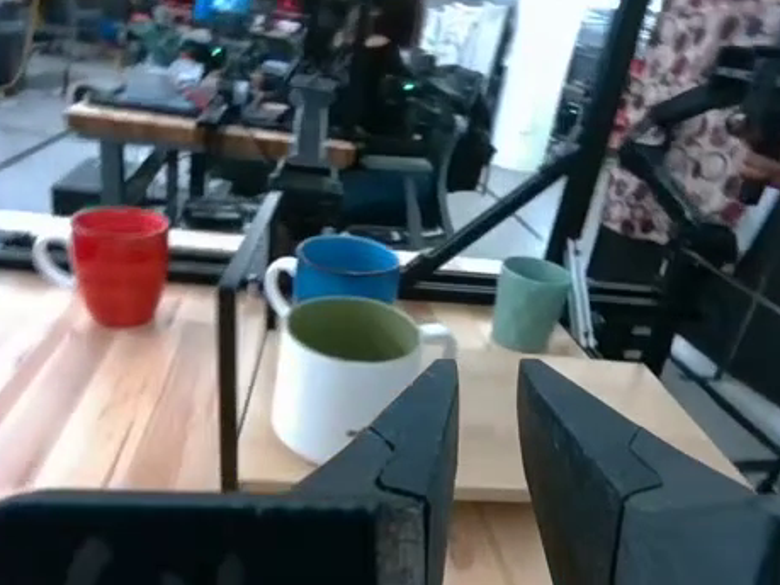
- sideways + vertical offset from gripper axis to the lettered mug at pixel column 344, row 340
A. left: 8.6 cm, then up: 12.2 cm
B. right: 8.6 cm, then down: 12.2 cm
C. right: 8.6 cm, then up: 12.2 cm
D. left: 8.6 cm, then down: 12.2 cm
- D
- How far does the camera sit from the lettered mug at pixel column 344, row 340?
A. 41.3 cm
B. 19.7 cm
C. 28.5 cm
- A
